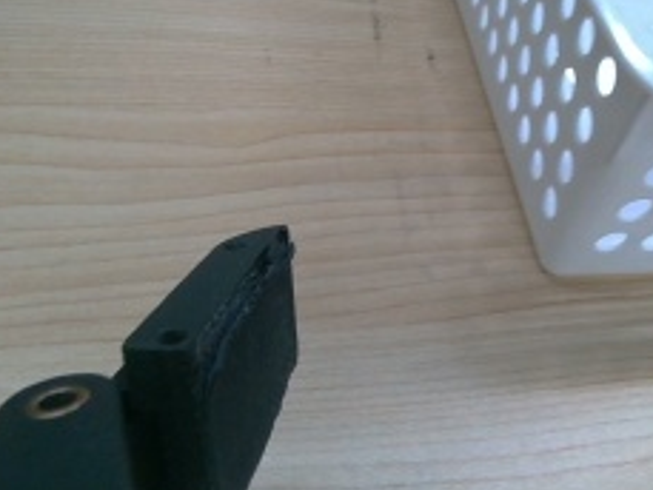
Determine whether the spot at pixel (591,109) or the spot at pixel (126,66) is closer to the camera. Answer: The spot at pixel (591,109)
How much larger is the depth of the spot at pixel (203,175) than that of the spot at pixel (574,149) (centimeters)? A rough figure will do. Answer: About 4 cm
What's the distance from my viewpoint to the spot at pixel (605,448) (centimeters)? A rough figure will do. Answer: About 15 cm
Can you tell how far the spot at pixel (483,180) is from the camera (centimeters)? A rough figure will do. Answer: About 21 cm
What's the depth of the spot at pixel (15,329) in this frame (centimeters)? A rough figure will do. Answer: About 17 cm
